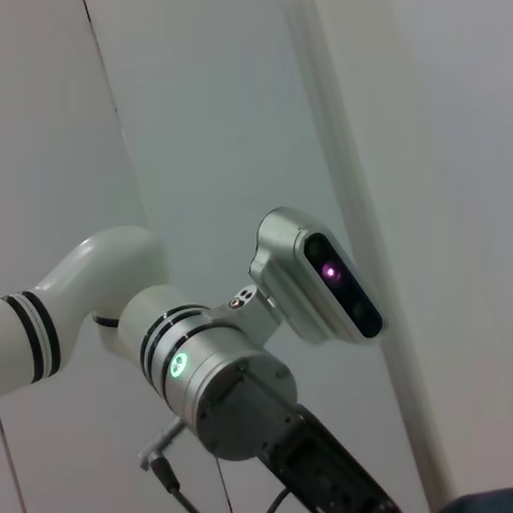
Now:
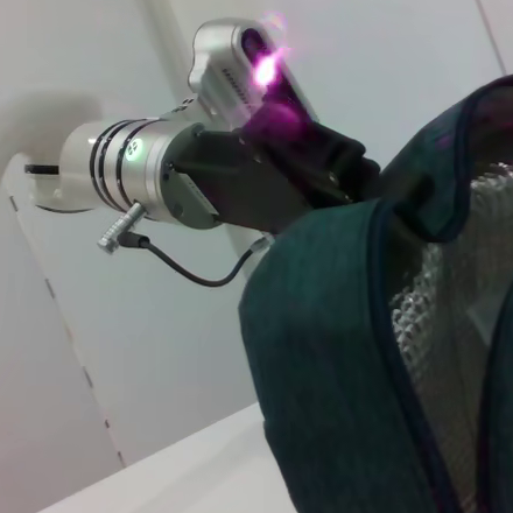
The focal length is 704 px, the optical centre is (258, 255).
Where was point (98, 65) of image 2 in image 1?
[255, 169]
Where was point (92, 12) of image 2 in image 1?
[256, 114]
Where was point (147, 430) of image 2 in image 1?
out of view
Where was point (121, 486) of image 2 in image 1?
out of view
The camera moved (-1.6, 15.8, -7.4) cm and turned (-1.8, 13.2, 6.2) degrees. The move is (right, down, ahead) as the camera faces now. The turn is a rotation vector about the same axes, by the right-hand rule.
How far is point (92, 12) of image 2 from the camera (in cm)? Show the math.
In image 1: (256, 114)
Lens distortion: small
Without the rotation = (256, 114) rotated by (1.8, -13.2, -6.2) degrees = (73, 96)
Parallax in y = 96 − 12 = 84 px
Pixels from centre = 96 − 255 = -159 px
Depth = (focal length × move down − pixels from centre × move ahead) / parallax = (704 × 15.8 − (-159) × (-7.4)) / 84 = (11123.2 − 1176.6) / 84 = 9946.6 / 84 = 118.4 cm
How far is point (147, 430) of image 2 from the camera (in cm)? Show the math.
In image 1: out of view, so can't triangulate
Estimated depth ≈ 114.7 cm
